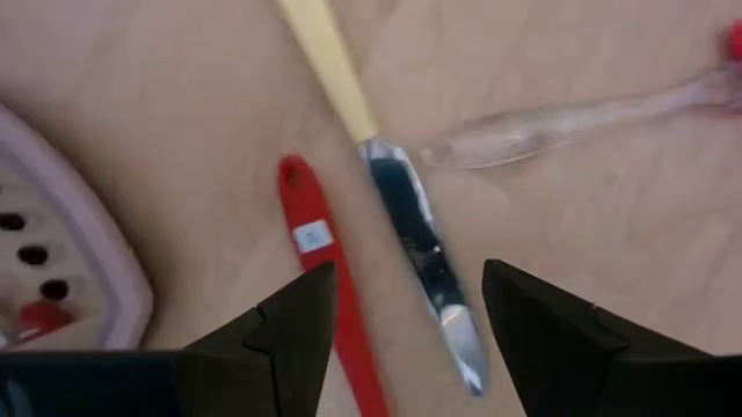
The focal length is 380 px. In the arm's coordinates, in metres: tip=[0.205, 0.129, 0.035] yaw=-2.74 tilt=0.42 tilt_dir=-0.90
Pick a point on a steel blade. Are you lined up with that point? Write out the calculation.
Steel blade: at (399, 220)
Spot straight below the gripper: (411, 262)
Error right in the picture ≈ -0.005 m
Error up in the picture ≈ 0.016 m
Picture right, in the arm's axes = (cos(yaw), sin(yaw)) = (cos(-2.74), sin(-2.74)) = (-0.920, -0.391)
Picture up, in the arm's axes = (-sin(yaw), cos(yaw)) = (0.391, -0.920)
Move = error right × picture right + error up × picture up = -0.005 × (-0.920, -0.391) + 0.016 × (0.391, -0.920) = (0.011, -0.013) m
Target = tip + move = (0.205, 0.129) + (0.011, -0.013) = (0.216, 0.116) m
Distance to move = √(0.011² + (-0.013)²) = 0.017 m
Lined up (within 0.02 m)? 0.017 < 0.02, so yes
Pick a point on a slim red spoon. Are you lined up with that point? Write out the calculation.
Slim red spoon: at (353, 329)
Spot straight below the gripper: (411, 262)
Error right in the picture ≈ -0.023 m
Error up in the picture ≈ -0.026 m
Picture right, in the arm's axes = (cos(yaw), sin(yaw)) = (cos(-2.74), sin(-2.74)) = (-0.920, -0.391)
Picture up, in the arm's axes = (-sin(yaw), cos(yaw)) = (0.391, -0.920)
Move = error right × picture right + error up × picture up = -0.023 × (-0.920, -0.391) + (-0.026) × (0.391, -0.920) = (0.011, 0.033) m
Target = tip + move = (0.205, 0.129) + (0.011, 0.033) = (0.216, 0.162) m
Distance to move = √(0.011² + 0.033²) = 0.035 m
Lined up (within 0.02 m)? 0.035 ≥ 0.02, so no
